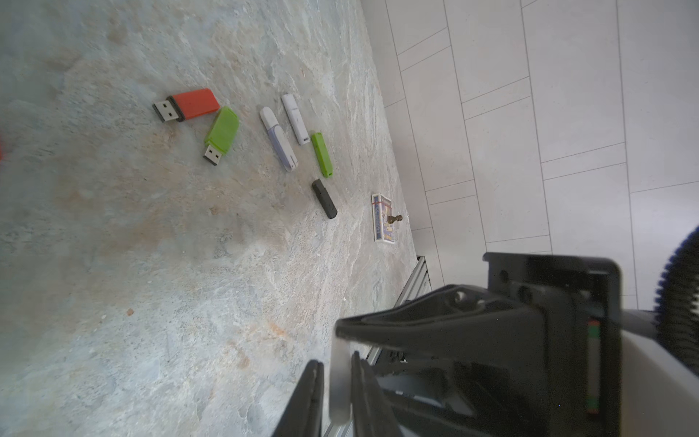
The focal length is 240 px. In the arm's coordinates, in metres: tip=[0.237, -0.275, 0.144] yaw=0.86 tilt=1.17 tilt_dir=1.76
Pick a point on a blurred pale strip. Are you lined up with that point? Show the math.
Blurred pale strip: pixel (339, 381)
Going straight down, the gripper lands at: (181, 348)
Offset right in the image ≈ -0.011 m, ignoring height (the point only appears right of the landing spot because of the viewpoint)
Offset up in the image ≈ -0.002 m
Image right, in the arm's axes = (cos(yaw), sin(yaw)) = (cos(0.86), sin(0.86)) = (0.652, 0.758)
Image up, in the arm's axes = (-sin(yaw), cos(yaw)) = (-0.758, 0.652)
Move = offset right × image right + offset up × image up = -0.011 × (0.652, 0.758) + (-0.002) × (-0.758, 0.652) = (-0.006, -0.010) m
New position = tip + move = (0.237, -0.275) + (-0.006, -0.010) = (0.231, -0.285) m
Length of the move = √((-0.006)² + (-0.010)²) = 0.012 m
Lined up (within 0.02 m)? 0.012 < 0.02, so yes
